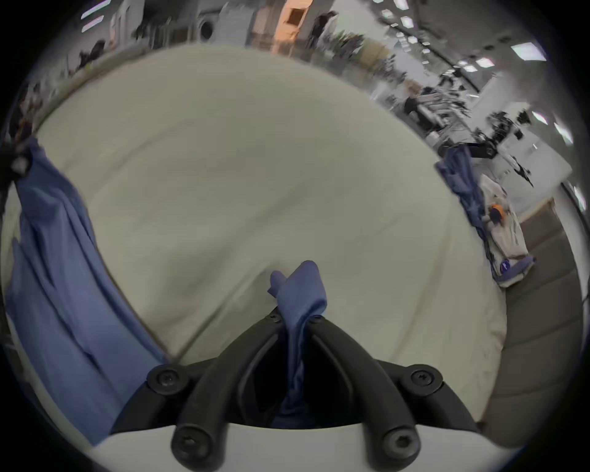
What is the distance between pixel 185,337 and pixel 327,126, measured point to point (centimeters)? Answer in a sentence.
Pixel 327,126 lies at a distance from pixel 185,337 of about 24.8 cm.

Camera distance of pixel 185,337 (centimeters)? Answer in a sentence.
The range from the camera to pixel 185,337 is 7.3 cm.

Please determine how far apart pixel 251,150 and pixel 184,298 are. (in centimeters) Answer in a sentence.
The distance of pixel 251,150 from pixel 184,298 is about 12.4 cm.

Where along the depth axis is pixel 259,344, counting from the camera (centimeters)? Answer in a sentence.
The z-distance from the camera to pixel 259,344 is 7.1 cm.

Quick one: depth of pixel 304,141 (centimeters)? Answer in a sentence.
The range from the camera to pixel 304,141 is 16.2 cm.

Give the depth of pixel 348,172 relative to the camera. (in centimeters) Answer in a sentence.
In camera coordinates, pixel 348,172 has a depth of 16.3 cm.

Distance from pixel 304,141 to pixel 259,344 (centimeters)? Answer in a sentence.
In the real scene, pixel 259,344 and pixel 304,141 are separated by 17.5 cm, point to point.

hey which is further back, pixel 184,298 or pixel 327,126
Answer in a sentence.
Seen from the camera, of pixel 184,298 and pixel 327,126 the further one is pixel 327,126.

